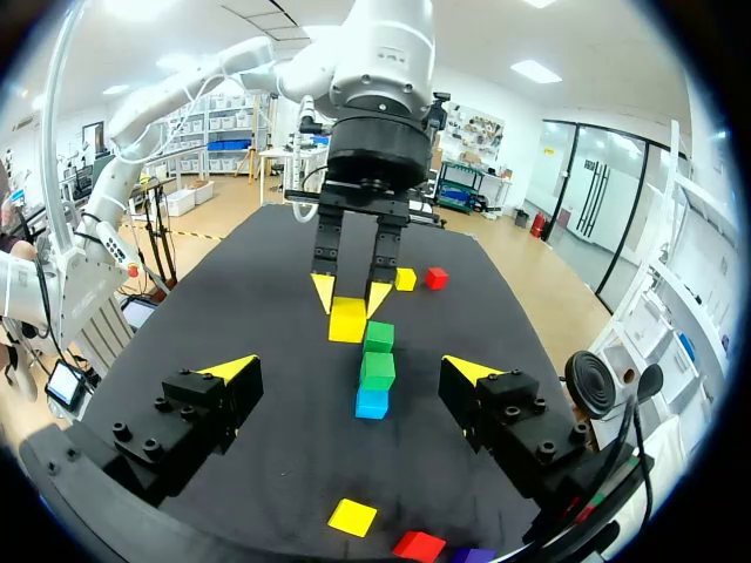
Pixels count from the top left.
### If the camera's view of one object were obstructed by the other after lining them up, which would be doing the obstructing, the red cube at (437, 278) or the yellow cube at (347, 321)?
The yellow cube

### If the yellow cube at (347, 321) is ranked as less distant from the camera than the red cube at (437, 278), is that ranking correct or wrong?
Correct

